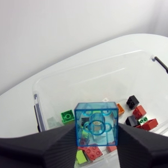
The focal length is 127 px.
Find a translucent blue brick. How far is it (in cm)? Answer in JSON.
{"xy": [96, 125], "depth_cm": 8.6}
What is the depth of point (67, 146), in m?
0.070
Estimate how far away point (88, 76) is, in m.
0.278
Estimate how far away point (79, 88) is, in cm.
29.1
